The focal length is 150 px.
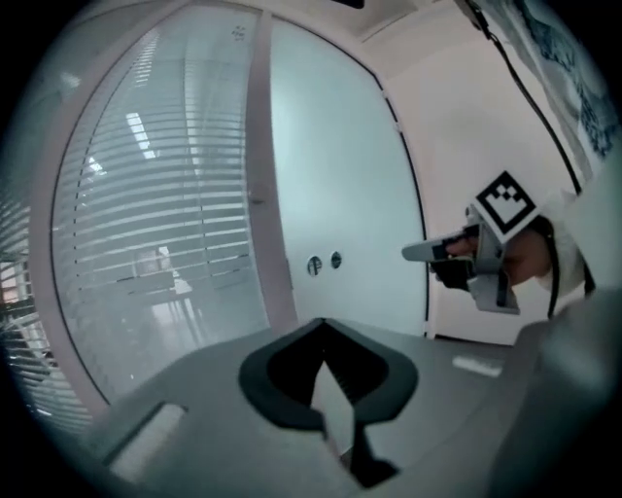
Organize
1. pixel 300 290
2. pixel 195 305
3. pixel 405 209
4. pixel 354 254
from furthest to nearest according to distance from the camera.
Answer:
pixel 405 209 → pixel 354 254 → pixel 300 290 → pixel 195 305

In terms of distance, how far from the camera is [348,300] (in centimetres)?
36.1

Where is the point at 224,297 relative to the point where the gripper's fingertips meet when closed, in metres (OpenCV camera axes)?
(-0.147, 0.025, 0.086)

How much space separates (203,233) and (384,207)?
21.04 inches

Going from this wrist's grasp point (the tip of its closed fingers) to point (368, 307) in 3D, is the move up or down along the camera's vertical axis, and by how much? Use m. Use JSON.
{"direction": "down", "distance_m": 0.135}

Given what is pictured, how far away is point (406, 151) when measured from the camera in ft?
2.337

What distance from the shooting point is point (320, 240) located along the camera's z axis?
322 millimetres

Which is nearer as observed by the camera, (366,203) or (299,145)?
(299,145)

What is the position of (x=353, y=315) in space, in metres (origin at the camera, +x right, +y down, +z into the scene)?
(0.105, 0.190, 0.368)

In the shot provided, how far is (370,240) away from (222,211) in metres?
0.391

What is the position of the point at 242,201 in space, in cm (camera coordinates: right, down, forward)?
(-11.8, -7.2, 21.9)

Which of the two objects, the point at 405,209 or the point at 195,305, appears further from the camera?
the point at 405,209

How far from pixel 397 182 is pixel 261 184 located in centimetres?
62.6

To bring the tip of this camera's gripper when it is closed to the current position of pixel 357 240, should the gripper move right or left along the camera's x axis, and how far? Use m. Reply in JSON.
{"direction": "right", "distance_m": 0.109}

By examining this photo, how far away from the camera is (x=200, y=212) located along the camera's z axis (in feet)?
0.599

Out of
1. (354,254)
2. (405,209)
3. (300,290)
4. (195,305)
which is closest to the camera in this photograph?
(195,305)

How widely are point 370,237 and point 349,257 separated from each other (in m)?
0.115

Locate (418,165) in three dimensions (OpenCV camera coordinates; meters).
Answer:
(0.649, -0.501, 0.732)

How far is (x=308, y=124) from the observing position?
32.4 cm

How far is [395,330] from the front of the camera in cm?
50.6

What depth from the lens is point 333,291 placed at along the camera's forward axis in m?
0.335

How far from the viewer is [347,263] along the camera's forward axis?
36.6cm

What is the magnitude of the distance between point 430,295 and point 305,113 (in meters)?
1.058

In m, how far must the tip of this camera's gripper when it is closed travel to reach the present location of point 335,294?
0.240

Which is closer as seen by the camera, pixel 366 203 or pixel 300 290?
pixel 300 290

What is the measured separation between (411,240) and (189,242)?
78.0 cm

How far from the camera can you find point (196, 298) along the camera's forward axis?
173mm
